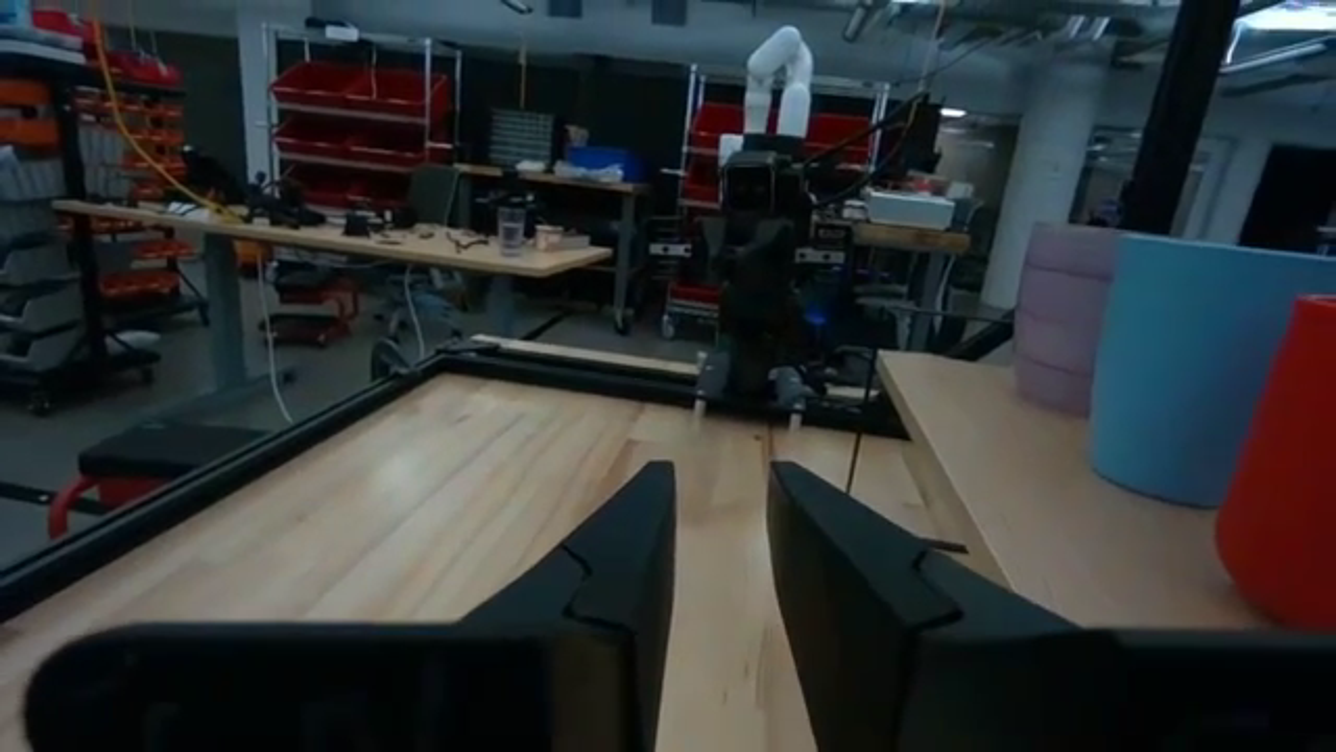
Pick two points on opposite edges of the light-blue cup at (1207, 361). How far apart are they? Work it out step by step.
Actual span ≈ 10.3 cm
Opposite edges: (1180, 501), (1231, 247)
Span in pixels = √((1231 - 1180)² + (501 - 247)²) = 259 px
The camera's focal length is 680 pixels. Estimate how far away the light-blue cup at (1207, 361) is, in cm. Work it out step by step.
Depth = focal length × actual span / span in pixels = 680 × 10.3 / 259 = 27.0 cm
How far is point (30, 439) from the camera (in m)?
2.272
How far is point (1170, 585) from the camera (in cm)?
21.7
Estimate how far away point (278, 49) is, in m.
4.544
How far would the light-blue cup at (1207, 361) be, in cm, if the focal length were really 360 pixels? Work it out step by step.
Depth = focal length × actual span / span in pixels = 360 × 10.3 / 259 = 14.3 cm
